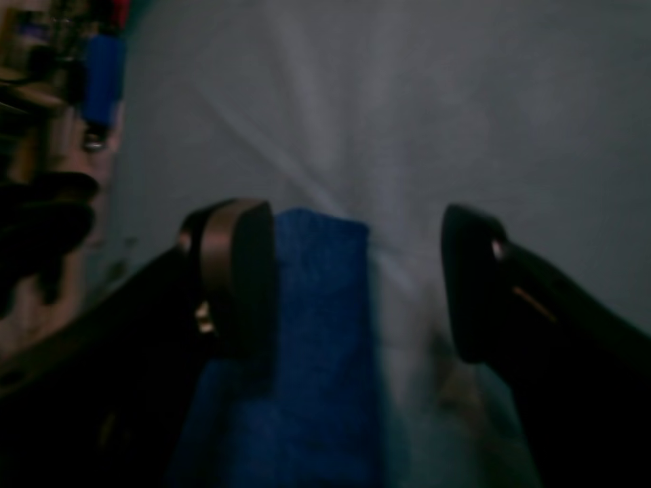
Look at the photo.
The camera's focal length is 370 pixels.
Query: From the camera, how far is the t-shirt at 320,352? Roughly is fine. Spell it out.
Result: Sixteen centimetres
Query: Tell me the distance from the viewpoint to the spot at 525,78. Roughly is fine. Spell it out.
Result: Thirteen centimetres
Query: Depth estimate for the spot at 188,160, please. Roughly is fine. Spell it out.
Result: Thirty-six centimetres
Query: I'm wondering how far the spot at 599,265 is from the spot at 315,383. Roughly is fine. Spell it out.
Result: Eleven centimetres
